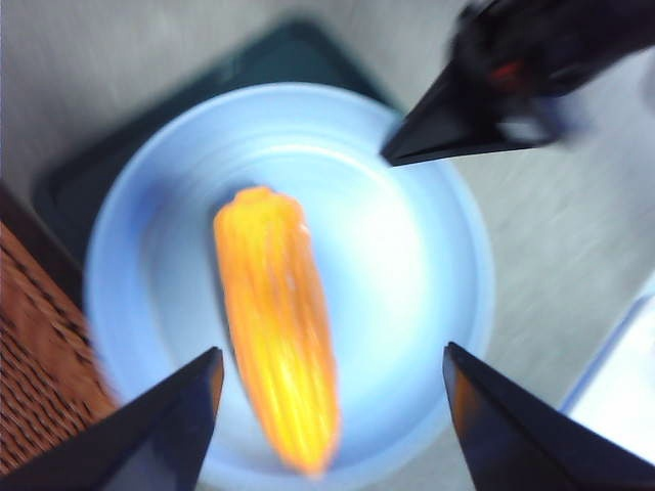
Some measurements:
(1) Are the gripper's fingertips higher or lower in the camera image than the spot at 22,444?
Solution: Higher
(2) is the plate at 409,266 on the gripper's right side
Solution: Yes
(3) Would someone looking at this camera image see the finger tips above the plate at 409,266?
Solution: No
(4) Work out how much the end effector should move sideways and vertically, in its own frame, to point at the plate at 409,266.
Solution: 5.0 cm to the right and 5.3 cm down
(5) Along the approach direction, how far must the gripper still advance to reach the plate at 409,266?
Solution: About 18.6 cm
